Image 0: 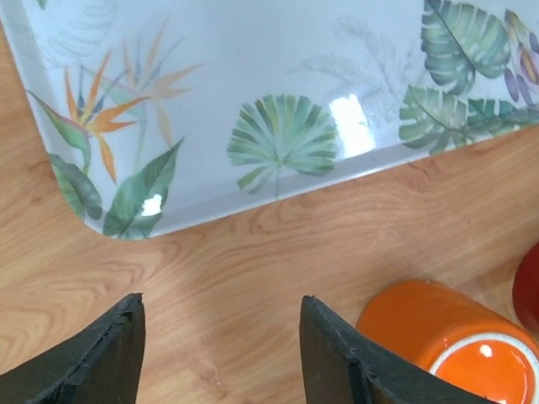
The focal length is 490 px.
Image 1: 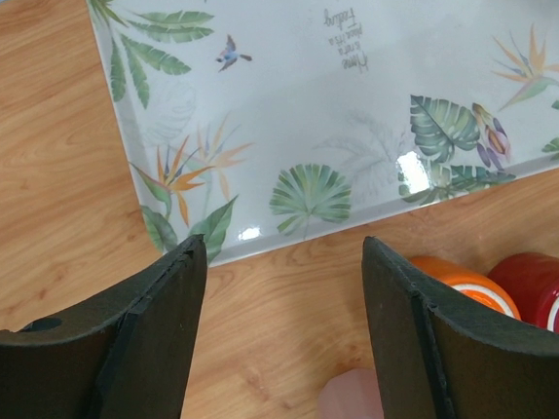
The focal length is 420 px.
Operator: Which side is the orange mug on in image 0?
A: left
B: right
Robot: B
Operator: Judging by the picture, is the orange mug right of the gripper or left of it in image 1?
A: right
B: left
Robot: A
